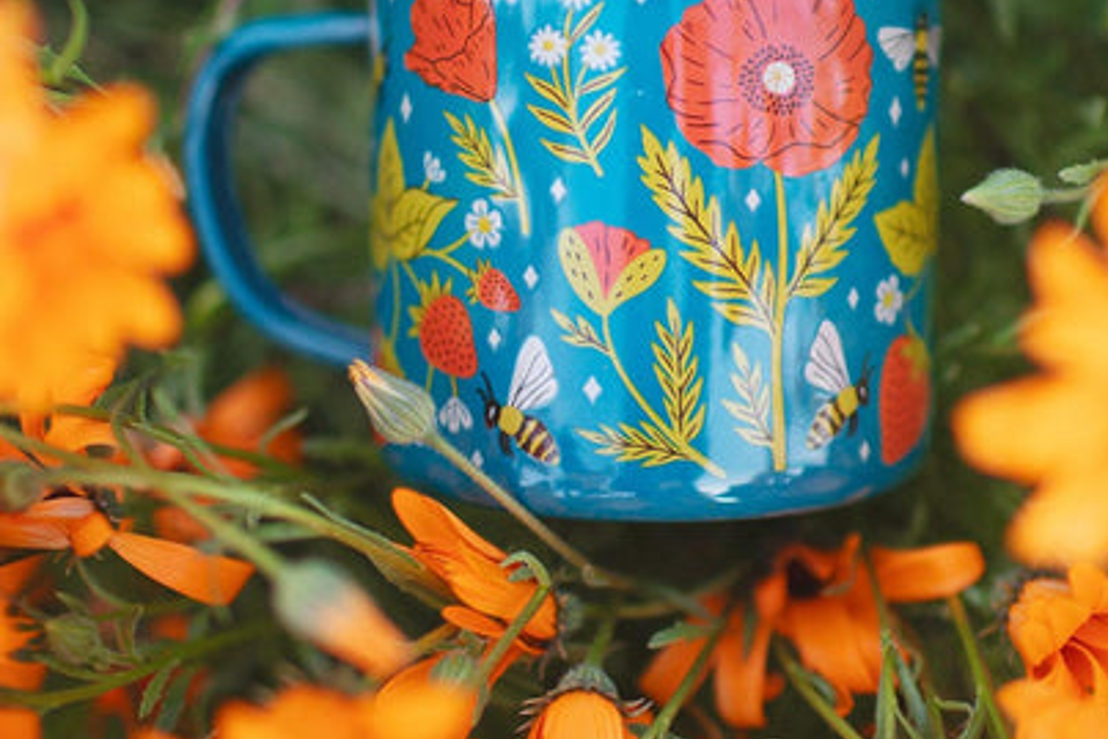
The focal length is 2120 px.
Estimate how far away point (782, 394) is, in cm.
28.9
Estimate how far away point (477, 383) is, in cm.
29.2
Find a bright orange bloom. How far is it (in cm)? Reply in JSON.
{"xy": [812, 622], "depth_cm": 31.5}
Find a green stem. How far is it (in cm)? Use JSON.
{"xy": [982, 685], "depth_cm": 28.1}
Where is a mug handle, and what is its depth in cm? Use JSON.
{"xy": [224, 190], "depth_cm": 33.3}
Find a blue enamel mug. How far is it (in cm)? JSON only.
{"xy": [636, 193], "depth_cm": 28.2}
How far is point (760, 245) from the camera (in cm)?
28.4
